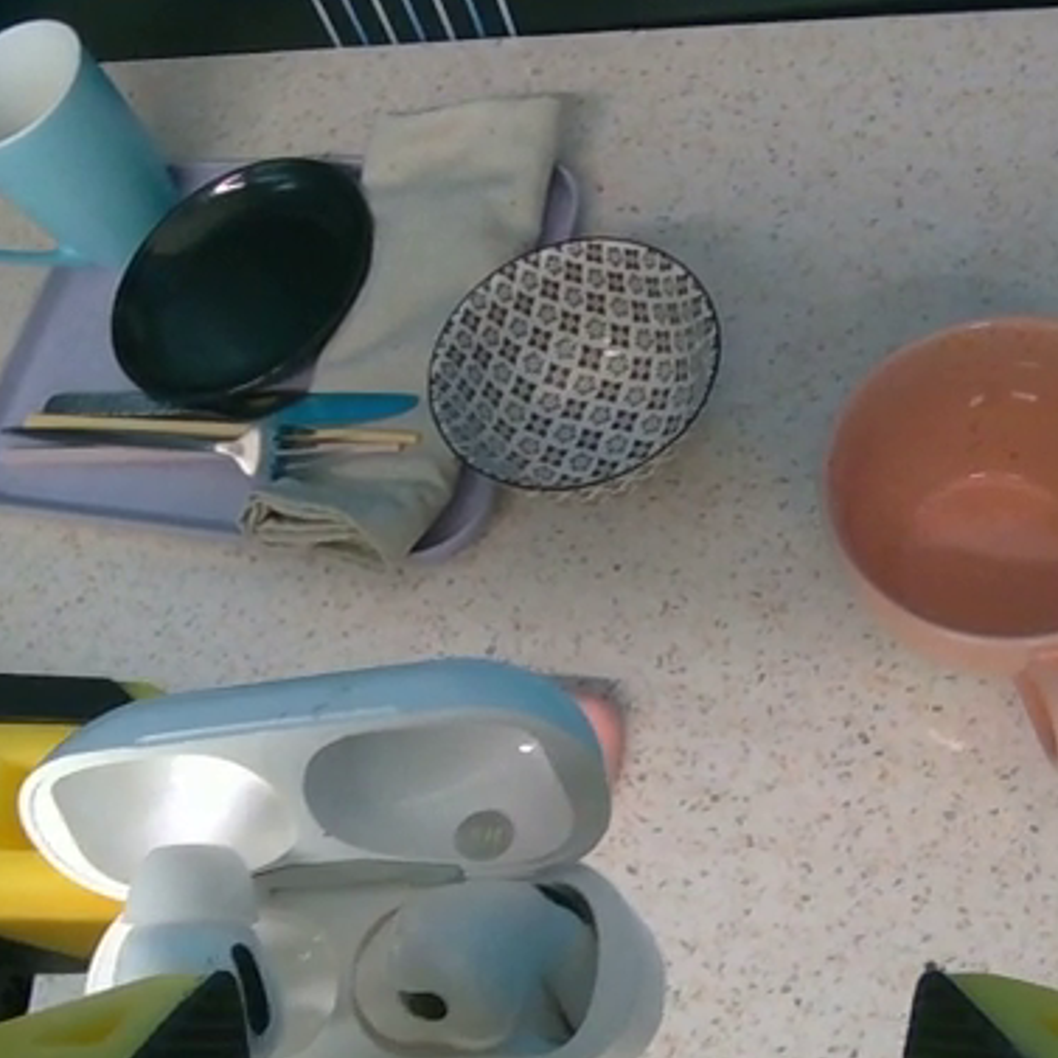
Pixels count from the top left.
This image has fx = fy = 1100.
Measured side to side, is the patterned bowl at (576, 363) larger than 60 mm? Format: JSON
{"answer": true}
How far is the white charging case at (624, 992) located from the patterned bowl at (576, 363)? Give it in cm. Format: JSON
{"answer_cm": 40.0}
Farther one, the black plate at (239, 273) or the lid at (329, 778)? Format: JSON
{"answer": "black plate"}
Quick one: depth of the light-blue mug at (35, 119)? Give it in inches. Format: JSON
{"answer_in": 21.8}
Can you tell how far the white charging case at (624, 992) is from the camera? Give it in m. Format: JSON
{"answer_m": 0.110}
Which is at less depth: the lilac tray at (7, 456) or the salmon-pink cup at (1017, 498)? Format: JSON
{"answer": "salmon-pink cup"}
